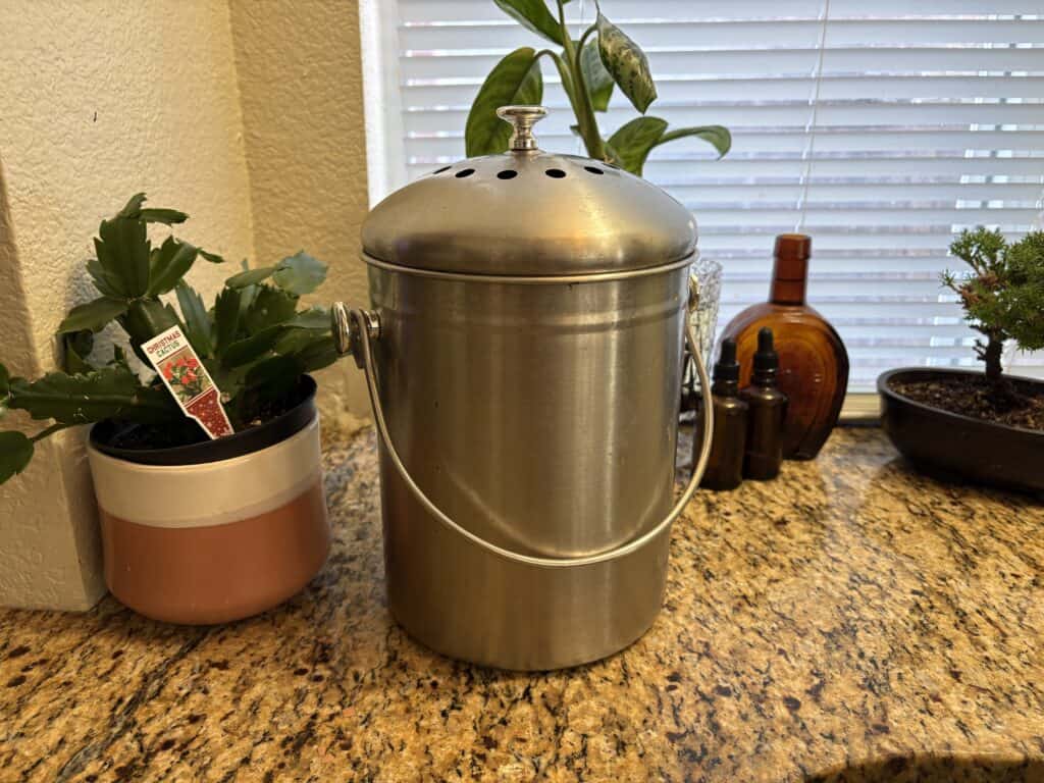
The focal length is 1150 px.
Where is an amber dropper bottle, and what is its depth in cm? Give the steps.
Location: (765, 412)
Endpoints: (763, 480), (766, 327)
Apparent size = sqrt((766 - 763)**2 + (480 - 327)**2) = 153 px
True size ~ 11.7 cm
Distance from the camera = focal length * true size / apparent size = 1150 * 11.7 / 153 = 87.9 cm
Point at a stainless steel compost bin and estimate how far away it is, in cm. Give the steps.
Location: (525, 399)
Endpoints: (525, 106), (525, 666)
Apparent size = 666 - 106 = 560 px
True size ~ 29.3 cm
Distance from the camera = focal length * true size / apparent size = 1150 * 29.3 / 560 = 60.2 cm
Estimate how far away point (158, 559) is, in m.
0.650
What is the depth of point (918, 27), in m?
0.963
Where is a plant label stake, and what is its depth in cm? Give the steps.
Location: (188, 380)
Endpoints: (158, 334), (223, 434)
Apparent size = sqrt((223 - 158)**2 + (434 - 334)**2) = 119 px
True size ~ 6.7 cm
Distance from the camera = focal length * true size / apparent size = 1150 * 6.7 / 119 = 64.7 cm
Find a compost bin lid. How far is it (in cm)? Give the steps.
Location: (528, 216)
Endpoints: (368, 216), (694, 219)
Apparent size = sqrt((694 - 368)**2 + (219 - 216)**2) = 326 px
True size ~ 16.2 cm
Distance from the camera = focal length * true size / apparent size = 1150 * 16.2 / 326 = 57.1 cm
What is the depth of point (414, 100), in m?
0.984
